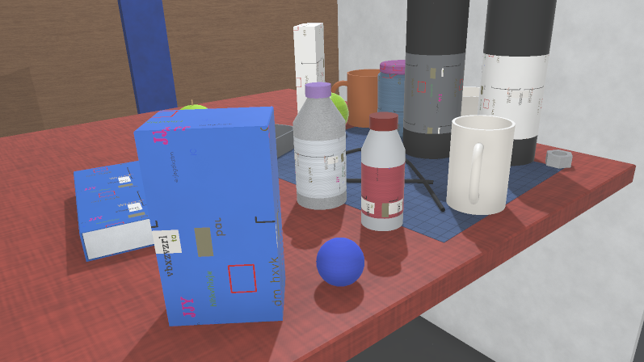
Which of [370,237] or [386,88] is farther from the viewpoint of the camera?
[386,88]

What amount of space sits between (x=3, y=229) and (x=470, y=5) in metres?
0.950

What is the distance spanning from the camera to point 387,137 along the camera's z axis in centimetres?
48.6

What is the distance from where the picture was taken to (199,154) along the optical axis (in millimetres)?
327

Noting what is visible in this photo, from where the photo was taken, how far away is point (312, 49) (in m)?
0.871

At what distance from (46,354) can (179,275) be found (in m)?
0.112

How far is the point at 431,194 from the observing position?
0.597m

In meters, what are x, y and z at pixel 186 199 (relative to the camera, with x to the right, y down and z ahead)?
(-0.096, 0.013, 0.339)

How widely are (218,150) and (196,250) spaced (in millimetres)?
80

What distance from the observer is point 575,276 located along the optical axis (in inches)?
39.51

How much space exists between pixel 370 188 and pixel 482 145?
128 mm

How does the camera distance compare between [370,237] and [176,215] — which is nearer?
[176,215]

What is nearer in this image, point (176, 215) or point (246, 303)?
point (176, 215)

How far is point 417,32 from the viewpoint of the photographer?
2.226 ft

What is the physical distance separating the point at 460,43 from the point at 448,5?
5.8 cm

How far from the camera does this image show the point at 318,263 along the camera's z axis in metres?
0.411

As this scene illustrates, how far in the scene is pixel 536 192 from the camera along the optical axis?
60.2 cm

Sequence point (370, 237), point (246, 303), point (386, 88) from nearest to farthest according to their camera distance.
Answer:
point (246, 303)
point (370, 237)
point (386, 88)

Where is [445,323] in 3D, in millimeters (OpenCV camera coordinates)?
(350, 404, 1346)

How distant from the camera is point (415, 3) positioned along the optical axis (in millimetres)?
668

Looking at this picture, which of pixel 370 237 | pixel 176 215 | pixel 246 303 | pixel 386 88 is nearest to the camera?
pixel 176 215

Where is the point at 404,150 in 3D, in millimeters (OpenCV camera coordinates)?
(86, -32, 498)

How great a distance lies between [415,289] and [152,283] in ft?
0.782
